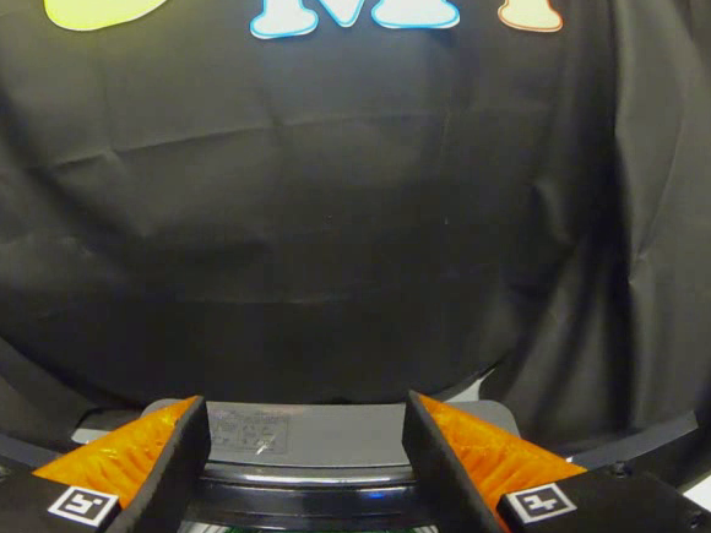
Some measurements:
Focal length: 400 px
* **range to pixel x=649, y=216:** 60.0 centimeters
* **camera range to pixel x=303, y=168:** 67.5 centimeters
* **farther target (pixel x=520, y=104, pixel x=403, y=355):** pixel x=403, y=355
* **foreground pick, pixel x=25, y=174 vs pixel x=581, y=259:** pixel x=25, y=174
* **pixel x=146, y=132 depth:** 59.8 centimeters
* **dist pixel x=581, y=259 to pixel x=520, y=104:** 43.3 centimeters
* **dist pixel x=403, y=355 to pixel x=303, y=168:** 58.5 centimeters
